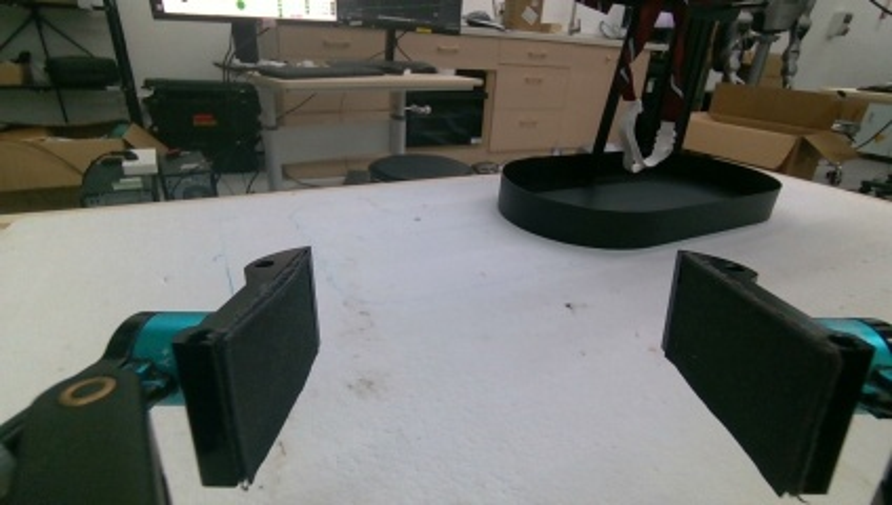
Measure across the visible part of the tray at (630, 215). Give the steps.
Real size ~ 25.2 cm
Edge pixels: (499, 203), (777, 195)
Size in the image = sqrt((777 - 499)**2 + (203 - 195)**2) = 278 px
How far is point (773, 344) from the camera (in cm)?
6.9
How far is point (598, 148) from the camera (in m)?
0.486
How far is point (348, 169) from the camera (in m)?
2.519
